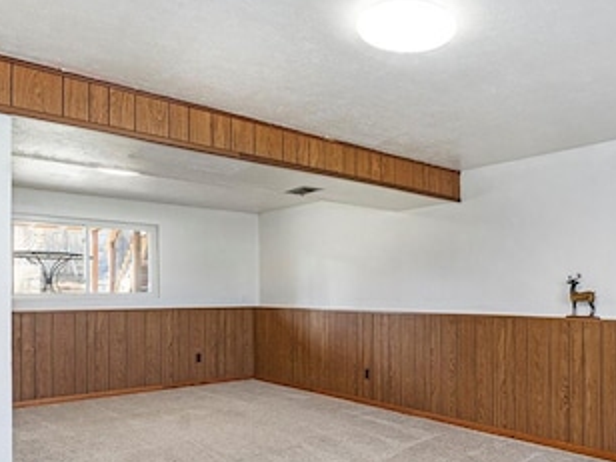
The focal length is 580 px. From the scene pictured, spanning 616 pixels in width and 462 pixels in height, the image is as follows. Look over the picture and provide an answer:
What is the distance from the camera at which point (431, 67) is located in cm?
279

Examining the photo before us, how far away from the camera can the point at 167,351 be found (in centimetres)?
726

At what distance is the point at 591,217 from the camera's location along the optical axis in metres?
3.98

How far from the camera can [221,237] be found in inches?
308

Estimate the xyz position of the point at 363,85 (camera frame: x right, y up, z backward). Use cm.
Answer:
(31, 75, -310)

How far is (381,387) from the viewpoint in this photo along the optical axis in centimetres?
571

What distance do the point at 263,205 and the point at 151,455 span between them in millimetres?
3572

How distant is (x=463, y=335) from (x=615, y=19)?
3.25m

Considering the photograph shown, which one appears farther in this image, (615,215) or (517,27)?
(615,215)

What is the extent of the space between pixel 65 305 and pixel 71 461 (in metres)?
2.82

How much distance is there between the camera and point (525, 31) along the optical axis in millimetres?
2332

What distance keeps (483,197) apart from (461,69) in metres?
2.23

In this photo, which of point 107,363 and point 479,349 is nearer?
point 479,349

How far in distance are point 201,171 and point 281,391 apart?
3.35 m

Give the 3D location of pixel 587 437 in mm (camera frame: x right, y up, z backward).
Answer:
(2014, -1493, -3840)

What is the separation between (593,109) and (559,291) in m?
1.51

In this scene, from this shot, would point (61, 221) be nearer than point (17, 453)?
No

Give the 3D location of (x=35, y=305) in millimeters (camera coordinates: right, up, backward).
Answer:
(-2752, -800, -6660)

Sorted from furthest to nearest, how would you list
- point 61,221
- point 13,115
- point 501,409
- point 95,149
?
point 61,221
point 501,409
point 95,149
point 13,115

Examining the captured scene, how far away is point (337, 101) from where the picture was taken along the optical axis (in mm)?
3372

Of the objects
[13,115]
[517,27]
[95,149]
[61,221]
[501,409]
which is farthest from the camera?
[61,221]

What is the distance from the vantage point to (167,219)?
747 centimetres

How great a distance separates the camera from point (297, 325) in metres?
7.05
